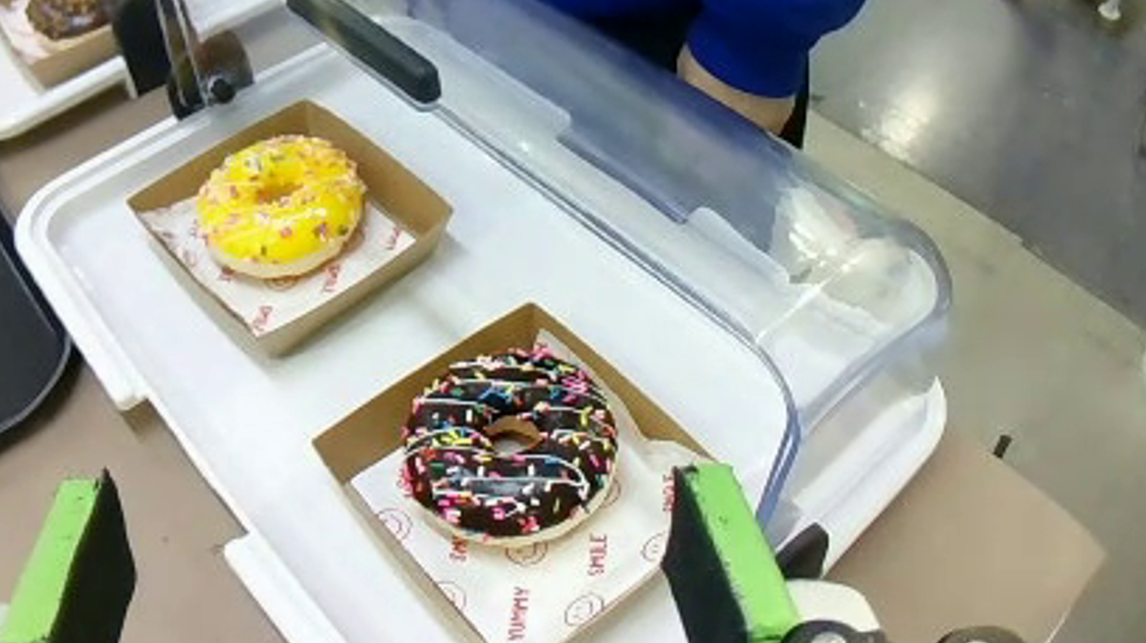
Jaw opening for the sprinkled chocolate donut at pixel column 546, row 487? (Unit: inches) 3.7 in
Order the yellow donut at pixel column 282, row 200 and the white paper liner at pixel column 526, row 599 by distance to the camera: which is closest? the white paper liner
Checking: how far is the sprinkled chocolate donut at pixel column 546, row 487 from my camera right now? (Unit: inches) 16.2 in
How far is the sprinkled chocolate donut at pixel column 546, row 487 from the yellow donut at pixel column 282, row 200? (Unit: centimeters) 22.8 cm
